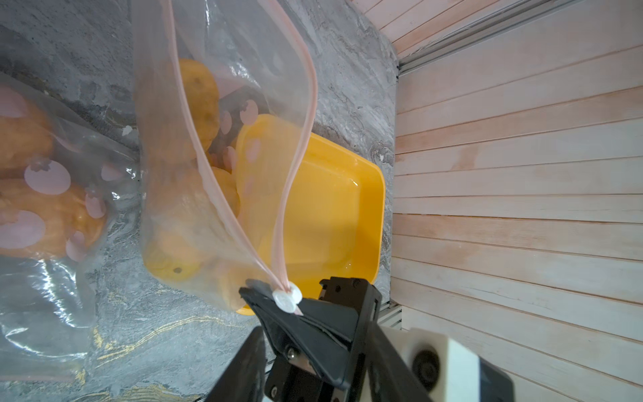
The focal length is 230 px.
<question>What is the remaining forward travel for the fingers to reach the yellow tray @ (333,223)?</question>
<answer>Approx. 35.1 cm</answer>
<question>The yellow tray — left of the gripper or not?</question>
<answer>No</answer>
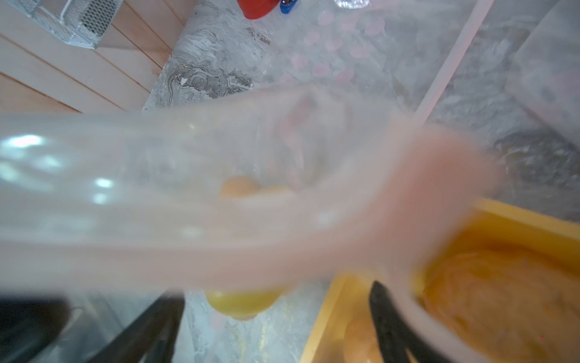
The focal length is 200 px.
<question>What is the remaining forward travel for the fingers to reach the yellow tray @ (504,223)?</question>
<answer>Approx. 4.4 cm</answer>
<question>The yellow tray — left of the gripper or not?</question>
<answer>No</answer>
